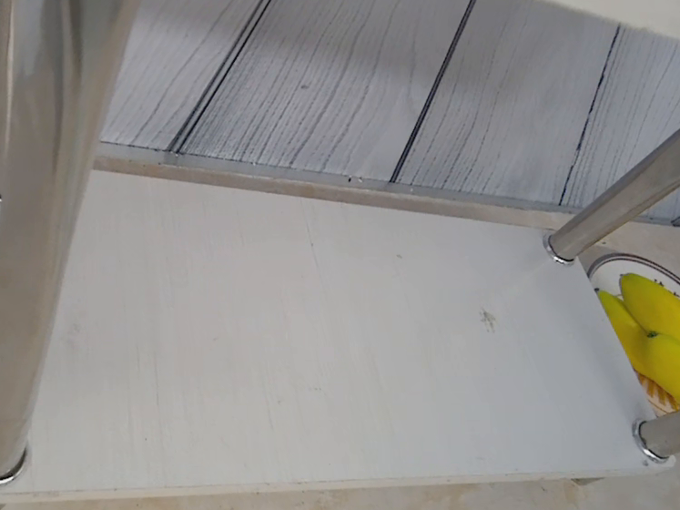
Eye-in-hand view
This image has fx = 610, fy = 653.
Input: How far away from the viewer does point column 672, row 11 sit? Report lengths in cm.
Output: 11.6 cm.
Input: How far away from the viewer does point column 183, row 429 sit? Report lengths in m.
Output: 0.318 m.
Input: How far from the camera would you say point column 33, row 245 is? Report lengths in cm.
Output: 13.6 cm.
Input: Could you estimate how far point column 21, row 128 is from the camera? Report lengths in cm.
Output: 11.4 cm.
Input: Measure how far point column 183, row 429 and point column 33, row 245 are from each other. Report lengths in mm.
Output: 203 mm.
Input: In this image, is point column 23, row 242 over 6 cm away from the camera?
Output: Yep.
